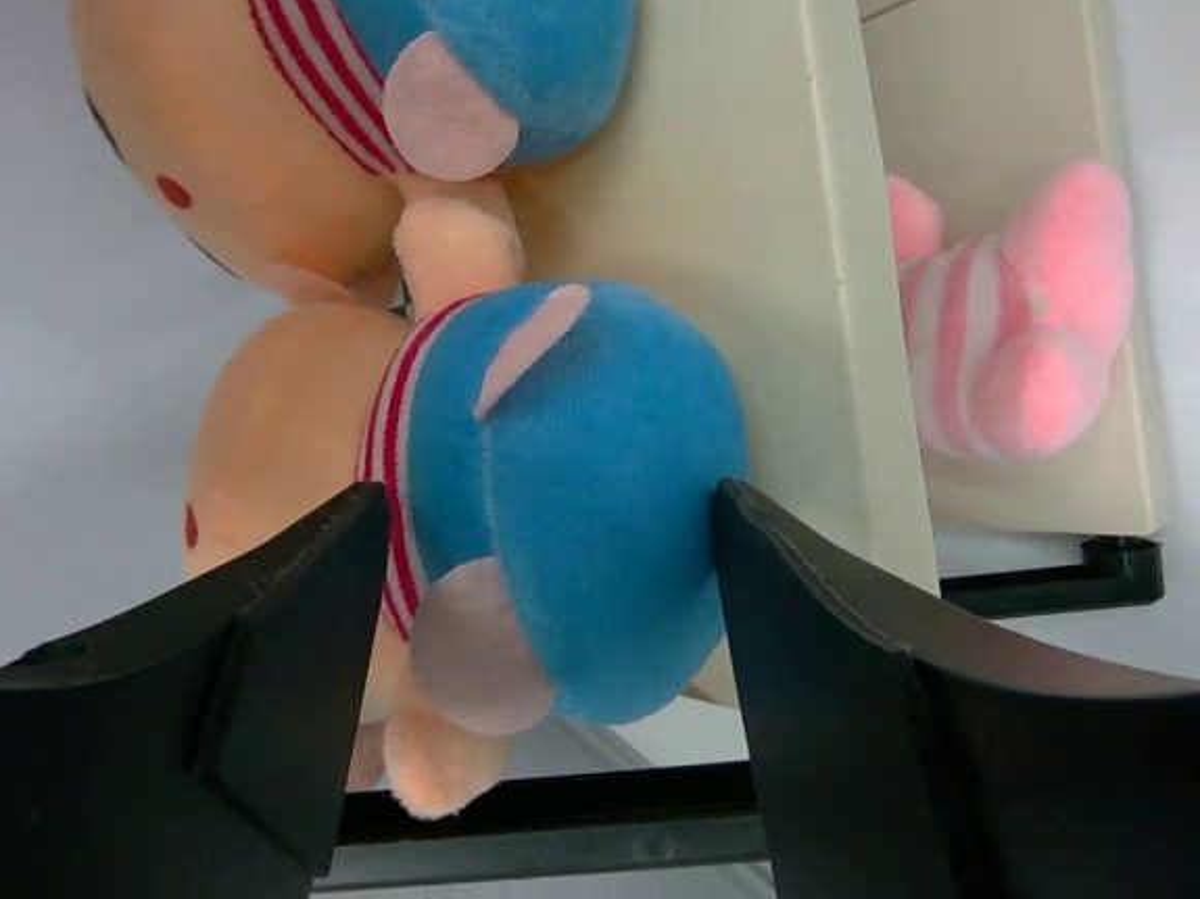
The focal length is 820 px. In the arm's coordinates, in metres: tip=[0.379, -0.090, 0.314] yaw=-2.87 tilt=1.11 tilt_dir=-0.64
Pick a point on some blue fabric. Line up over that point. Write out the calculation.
Blue fabric: pixel (589, 476)
Going straight down, the gripper lands at: (547, 504)
Offset right in the picture ≈ 0.014 m
Offset up in the picture ≈ 0.008 m
Picture right, in the arm's axes = (cos(yaw), sin(yaw)) = (cos(-2.87), sin(-2.87)) = (-0.963, -0.268)
Picture up, in the arm's axes = (-sin(yaw), cos(yaw)) = (0.268, -0.963)
Move = offset right · picture right + offset up · picture up = 0.014 · (-0.963, -0.268) + 0.008 · (0.268, -0.963) = (-0.011, -0.011) m
New position = tip + move = (0.379, -0.090) + (-0.011, -0.011) = (0.368, -0.101) m
Length of the move = √((-0.011)² + (-0.011)²) = 0.016 m
Lined up already (within 0.02 m)? 0.016 < 0.02, so yes
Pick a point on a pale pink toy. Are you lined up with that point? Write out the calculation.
Pale pink toy: pixel (1017, 316)
Going straight down, the gripper lands at: (547, 504)
Offset right in the picture ≈ 0.000 m
Offset up in the picture ≈ 0.036 m
Picture right, in the arm's axes = (cos(yaw), sin(yaw)) = (cos(-2.87), sin(-2.87)) = (-0.963, -0.268)
Picture up, in the arm's axes = (-sin(yaw), cos(yaw)) = (0.268, -0.963)
Move = offset right · picture right + offset up · picture up = 0.000 · (-0.963, -0.268) + 0.036 · (0.268, -0.963) = (0.010, -0.035) m
New position = tip + move = (0.379, -0.090) + (0.010, -0.035) = (0.389, -0.125) m
Length of the move = √(0.010² + (-0.035)²) = 0.036 m
Lined up (within 0.02 m)? 0.036 ≥ 0.02, so no
